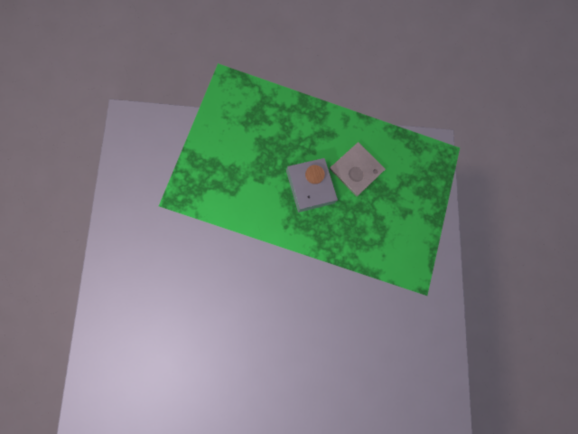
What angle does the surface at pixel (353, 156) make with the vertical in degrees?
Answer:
90
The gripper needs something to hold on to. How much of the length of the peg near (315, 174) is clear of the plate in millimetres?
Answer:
7
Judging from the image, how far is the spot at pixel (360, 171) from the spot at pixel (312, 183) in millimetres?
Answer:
130
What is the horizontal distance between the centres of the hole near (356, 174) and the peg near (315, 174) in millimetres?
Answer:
102
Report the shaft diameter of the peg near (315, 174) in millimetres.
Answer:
42
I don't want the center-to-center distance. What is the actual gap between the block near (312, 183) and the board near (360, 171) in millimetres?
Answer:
12
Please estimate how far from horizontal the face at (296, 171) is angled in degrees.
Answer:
0
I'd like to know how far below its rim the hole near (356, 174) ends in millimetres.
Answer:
4
